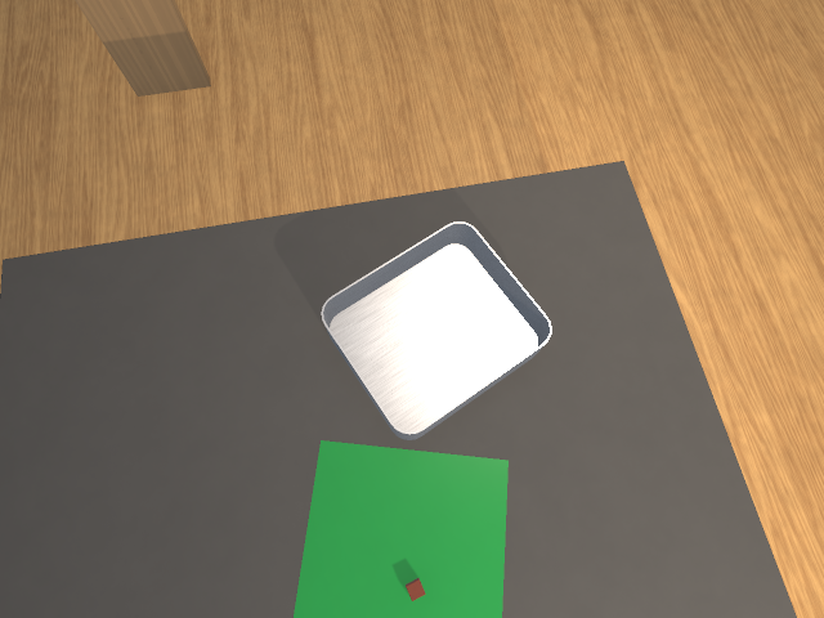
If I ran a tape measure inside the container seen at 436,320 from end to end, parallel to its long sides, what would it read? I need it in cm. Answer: 28.9 cm.
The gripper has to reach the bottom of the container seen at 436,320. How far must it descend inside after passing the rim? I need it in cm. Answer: 7.6 cm.
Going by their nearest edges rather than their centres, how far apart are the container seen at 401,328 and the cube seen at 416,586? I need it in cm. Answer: 19.7 cm.
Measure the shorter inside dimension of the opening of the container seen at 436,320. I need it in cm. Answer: 24.6 cm.
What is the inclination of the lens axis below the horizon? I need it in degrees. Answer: 70°.
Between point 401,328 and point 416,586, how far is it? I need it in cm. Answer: 39.1 cm.
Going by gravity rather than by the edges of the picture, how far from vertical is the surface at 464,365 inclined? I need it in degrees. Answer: 90°.
